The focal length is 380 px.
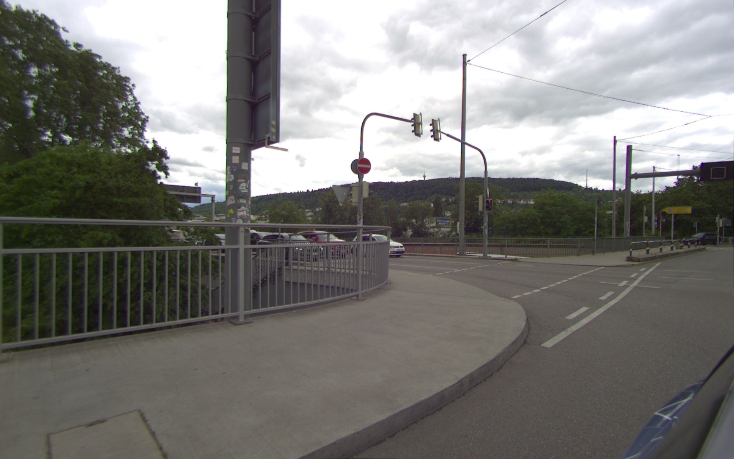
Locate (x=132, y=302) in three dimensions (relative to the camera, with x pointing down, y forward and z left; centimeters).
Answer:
(257, 1308, 793)

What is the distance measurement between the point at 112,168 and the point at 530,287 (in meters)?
13.2

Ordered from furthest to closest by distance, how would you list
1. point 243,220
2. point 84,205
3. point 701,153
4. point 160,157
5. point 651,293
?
point 701,153 → point 160,157 → point 84,205 → point 651,293 → point 243,220

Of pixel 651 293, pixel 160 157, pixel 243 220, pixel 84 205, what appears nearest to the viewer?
pixel 243 220

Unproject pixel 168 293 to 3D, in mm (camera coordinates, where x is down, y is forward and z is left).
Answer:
(2206, 12688, 6482)

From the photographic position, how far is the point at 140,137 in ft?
125

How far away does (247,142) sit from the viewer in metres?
5.42

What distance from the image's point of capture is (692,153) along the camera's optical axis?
2655 cm

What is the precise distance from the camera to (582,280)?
39.2ft

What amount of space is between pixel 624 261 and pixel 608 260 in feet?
2.27

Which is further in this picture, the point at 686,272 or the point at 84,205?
the point at 686,272

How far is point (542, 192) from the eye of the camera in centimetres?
6560

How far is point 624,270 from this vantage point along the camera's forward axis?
1493cm

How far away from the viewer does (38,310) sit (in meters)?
10.9

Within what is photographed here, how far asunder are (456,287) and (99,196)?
43.3 feet

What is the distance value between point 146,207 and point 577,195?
65.6 m

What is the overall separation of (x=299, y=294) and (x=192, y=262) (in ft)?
33.0

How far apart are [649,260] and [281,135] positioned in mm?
20838

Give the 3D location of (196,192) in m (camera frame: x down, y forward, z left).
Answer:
(-3.79, 46.73, 20.38)

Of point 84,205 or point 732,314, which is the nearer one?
point 732,314

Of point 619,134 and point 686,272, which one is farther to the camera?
point 619,134

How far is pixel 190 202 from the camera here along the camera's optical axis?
155ft

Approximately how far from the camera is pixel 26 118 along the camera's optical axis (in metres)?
31.6
